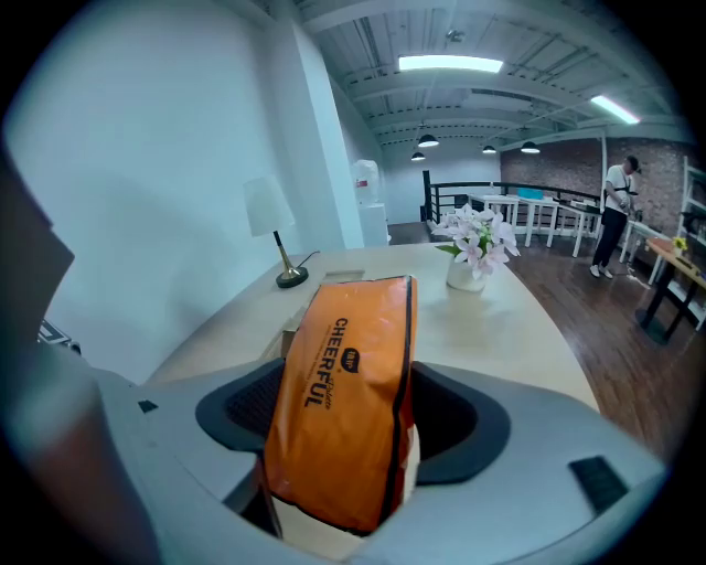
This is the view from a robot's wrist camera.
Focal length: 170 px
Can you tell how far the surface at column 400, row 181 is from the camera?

190 inches

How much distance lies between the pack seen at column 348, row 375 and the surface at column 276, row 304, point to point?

19 inches

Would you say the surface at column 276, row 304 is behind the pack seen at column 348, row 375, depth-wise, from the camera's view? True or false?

True

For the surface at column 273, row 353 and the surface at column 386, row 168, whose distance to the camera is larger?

The surface at column 386, row 168

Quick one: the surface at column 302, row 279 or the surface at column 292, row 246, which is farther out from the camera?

The surface at column 292, row 246

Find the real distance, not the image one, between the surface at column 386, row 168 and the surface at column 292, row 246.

209 inches

